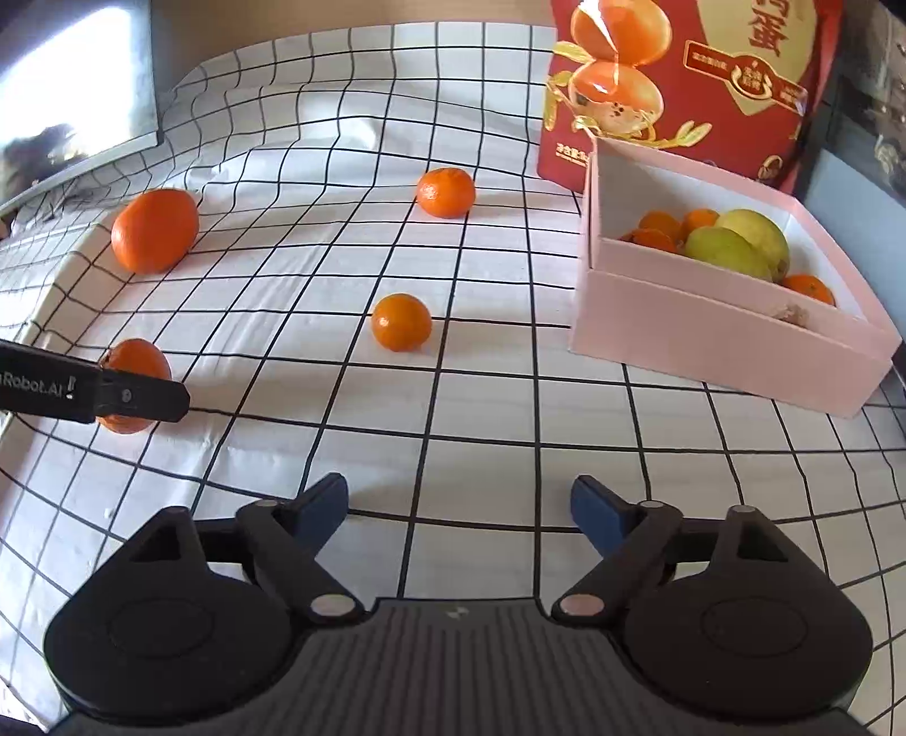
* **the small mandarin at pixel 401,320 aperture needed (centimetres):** 3
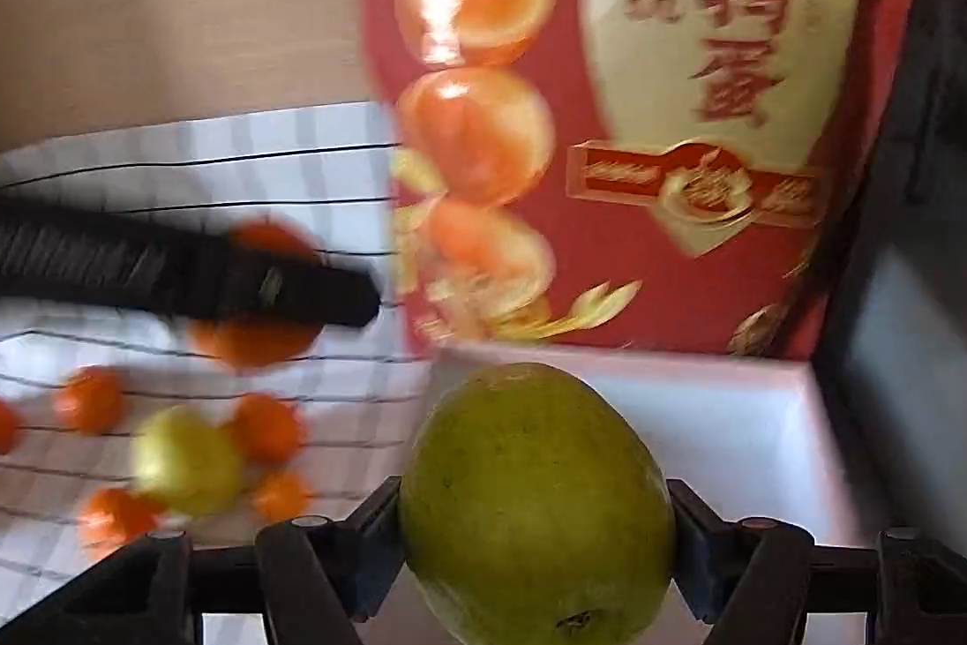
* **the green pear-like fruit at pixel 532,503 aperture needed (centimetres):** 5
